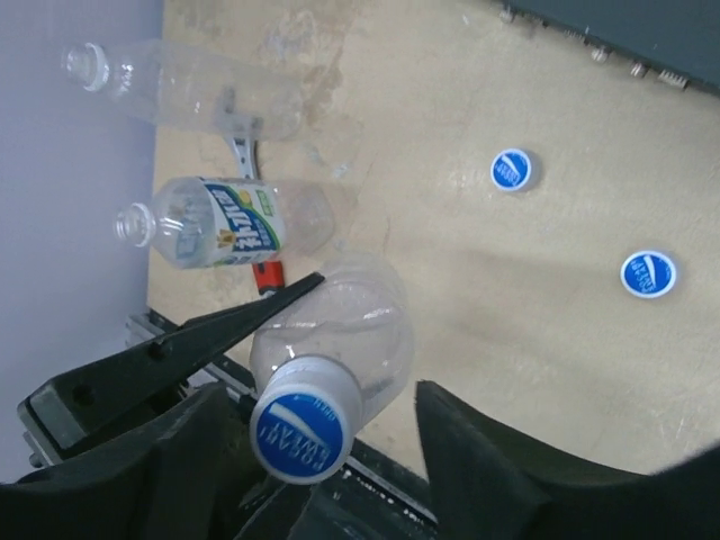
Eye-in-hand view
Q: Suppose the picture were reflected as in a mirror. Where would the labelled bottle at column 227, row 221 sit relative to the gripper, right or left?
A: right
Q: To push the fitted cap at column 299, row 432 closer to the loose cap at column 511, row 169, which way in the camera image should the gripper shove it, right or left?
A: right
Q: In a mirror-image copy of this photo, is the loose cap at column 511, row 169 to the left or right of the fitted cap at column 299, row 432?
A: left
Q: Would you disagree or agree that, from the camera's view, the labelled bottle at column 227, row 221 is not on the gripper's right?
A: agree
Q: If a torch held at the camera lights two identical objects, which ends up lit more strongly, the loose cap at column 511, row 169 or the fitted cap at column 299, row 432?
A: the fitted cap
